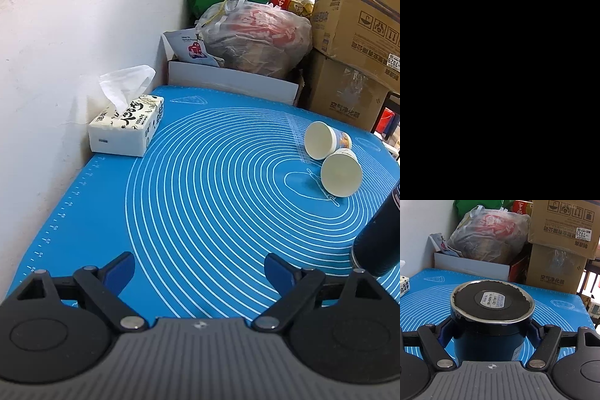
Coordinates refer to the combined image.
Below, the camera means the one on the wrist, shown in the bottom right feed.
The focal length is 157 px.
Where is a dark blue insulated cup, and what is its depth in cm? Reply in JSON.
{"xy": [491, 323], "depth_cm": 9.2}
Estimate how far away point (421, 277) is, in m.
0.588
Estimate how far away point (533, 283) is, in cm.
68.2
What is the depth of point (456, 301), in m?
0.109
